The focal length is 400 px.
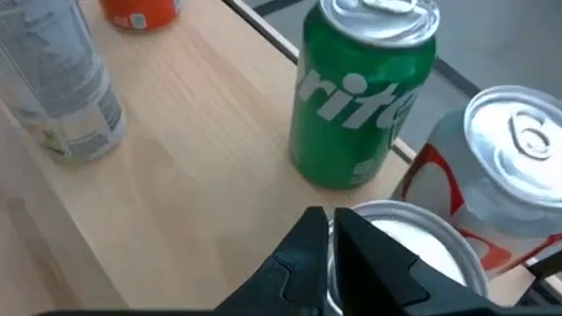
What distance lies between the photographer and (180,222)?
24.9cm

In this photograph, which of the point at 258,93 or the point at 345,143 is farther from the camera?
the point at 258,93

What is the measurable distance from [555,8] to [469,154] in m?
2.251

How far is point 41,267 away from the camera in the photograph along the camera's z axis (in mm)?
276

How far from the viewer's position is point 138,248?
0.786 ft

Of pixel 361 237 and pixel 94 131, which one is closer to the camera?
pixel 361 237

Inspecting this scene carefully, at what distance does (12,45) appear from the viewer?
18.6 cm

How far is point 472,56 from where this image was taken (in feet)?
5.374

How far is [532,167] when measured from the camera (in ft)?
0.445

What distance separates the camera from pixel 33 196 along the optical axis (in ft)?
0.996

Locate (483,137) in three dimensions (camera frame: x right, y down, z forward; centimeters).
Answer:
(7.3, -0.7, 14.2)

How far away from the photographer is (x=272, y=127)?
0.956ft

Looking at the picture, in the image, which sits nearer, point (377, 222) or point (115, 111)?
point (377, 222)

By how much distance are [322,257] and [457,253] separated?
0.214ft

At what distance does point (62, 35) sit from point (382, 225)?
17.5cm

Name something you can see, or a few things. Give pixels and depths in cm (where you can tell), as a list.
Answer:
- silver-topped metal can (420, 248)
- green cylindrical Sprite can (362, 87): 17.7 cm
- red-and-white can (516, 174): 13.4 cm

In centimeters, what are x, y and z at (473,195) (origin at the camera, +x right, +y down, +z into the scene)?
(6.8, 1.3, 13.8)

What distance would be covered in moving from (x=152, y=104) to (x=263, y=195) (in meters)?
0.111
